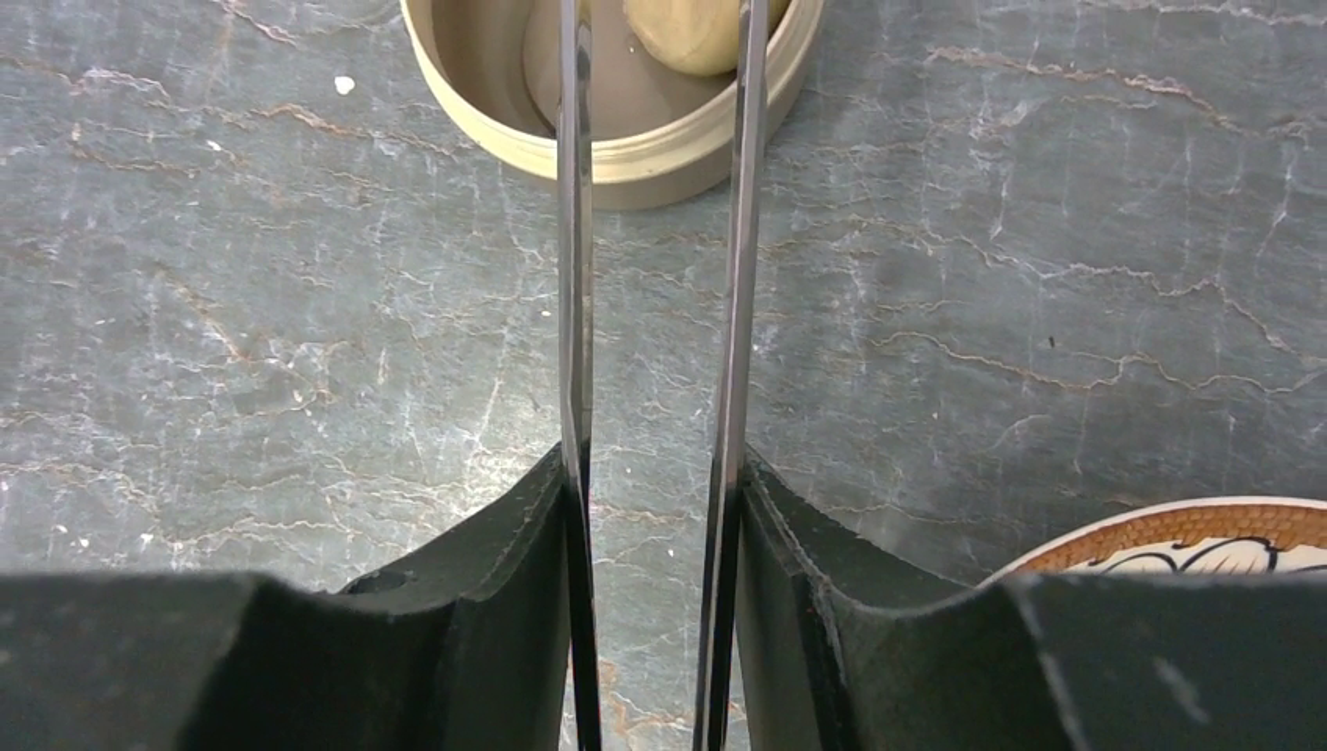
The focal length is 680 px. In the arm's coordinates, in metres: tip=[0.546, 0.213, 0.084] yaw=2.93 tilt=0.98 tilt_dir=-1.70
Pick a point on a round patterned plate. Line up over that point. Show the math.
Round patterned plate: pixel (1208, 535)
Where the gripper would land: (681, 447)
Offset right in the picture: about 0.135 m
Offset up in the picture: about -0.020 m
Picture right, in the arm's axes = (cos(yaw), sin(yaw)) = (cos(2.93), sin(2.93)) = (-0.978, 0.210)
Picture up, in the arm's axes = (-sin(yaw), cos(yaw)) = (-0.210, -0.978)
Move = offset right * picture right + offset up * picture up = 0.135 * (-0.978, 0.210) + (-0.020) * (-0.210, -0.978) = (-0.128, 0.048) m
New position = tip + move = (0.546, 0.213) + (-0.128, 0.048) = (0.418, 0.261) m
Distance to move = sqrt((-0.128)^2 + 0.048^2) = 0.137 m
Lined up already (within 0.02 m)? 0.137 >= 0.02, so no
